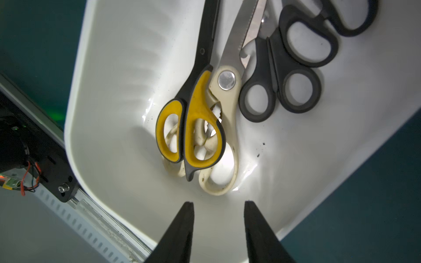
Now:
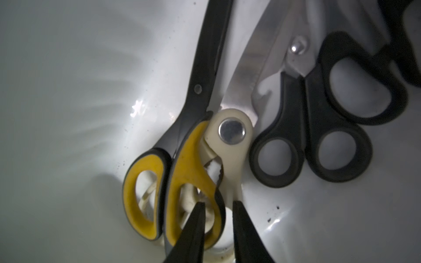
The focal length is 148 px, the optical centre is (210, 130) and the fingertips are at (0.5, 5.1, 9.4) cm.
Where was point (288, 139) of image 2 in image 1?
[263, 83]
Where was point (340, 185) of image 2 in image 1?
[303, 114]
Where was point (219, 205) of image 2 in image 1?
[220, 129]
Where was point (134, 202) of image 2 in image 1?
[163, 138]
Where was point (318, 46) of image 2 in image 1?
[278, 17]
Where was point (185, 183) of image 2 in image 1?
[196, 118]
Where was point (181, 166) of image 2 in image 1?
[193, 103]
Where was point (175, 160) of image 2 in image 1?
[188, 98]
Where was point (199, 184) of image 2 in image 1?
[205, 115]
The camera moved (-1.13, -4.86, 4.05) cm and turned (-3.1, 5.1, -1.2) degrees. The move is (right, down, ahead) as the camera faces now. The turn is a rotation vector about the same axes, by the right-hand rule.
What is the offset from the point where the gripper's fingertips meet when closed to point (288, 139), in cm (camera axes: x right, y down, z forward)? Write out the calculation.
Match in image 1: (263, 83)
Lens distortion: small, but non-square pixels can throw off triangulation
Depth by eye: about 8.9 cm
Right of the camera = (x - centre x) * depth / focal length = (288 - 210) * 8.9 / 148 = 4.7 cm
Down from the camera = (y - centre y) * depth / focal length = (139 - 130) * 8.9 / 148 = 0.5 cm
Offset = (right, down, depth) - fingertips = (4.7, 0.5, 8.9) - (0.5, 5.1, 9.4) = (4.2, -4.6, -0.5) cm
Between the fingers? no
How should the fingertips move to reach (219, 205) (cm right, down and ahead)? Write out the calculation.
Match in image 1: (220, 129)
Lens distortion: small
With the camera's turn undone = (220, 129) rotated by (3.1, -5.1, 1.2) degrees = (207, 121)
Disparity in y = 121 - 205 = -84 px
Pixels from centre = 121 - 130 = -9 px
Depth = (focal length * move down - pixels from centre * move ahead) / disparity = (148 * (-4.86) - (-9) * 4.05) / (-84) = (-719.28 - (-36.45)) / (-84) = -682.83 / (-84) = 8.1 cm
Right of the camera: about 0.5 cm
Down from the camera: about 3.9 cm
Offset = (right, down, depth) - fingertips = (0.5, 3.9, 8.1) - (0.5, 5.1, 9.4) = (0.0, -1.2, -1.3) cm
Between the fingers? maybe
